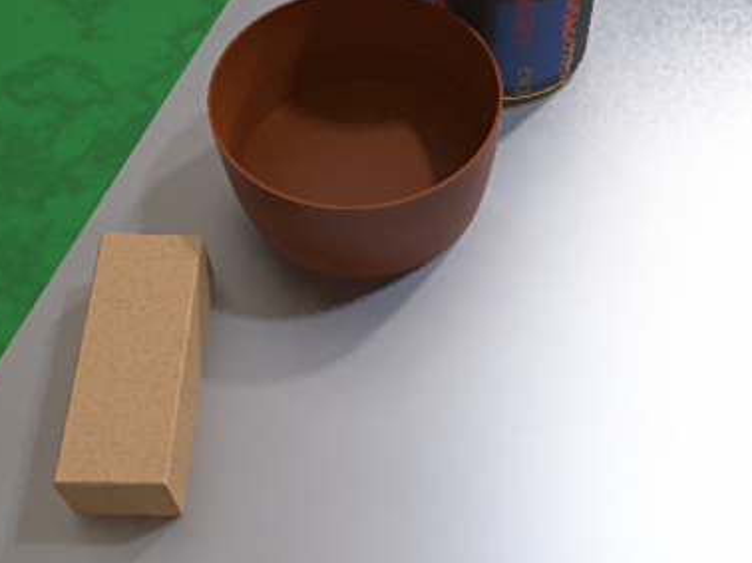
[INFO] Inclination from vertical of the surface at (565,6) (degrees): 0
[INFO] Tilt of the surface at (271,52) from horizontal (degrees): 86
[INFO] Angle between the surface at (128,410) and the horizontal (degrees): 0
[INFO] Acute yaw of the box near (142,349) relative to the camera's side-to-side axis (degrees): 88
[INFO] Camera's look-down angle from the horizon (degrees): 56
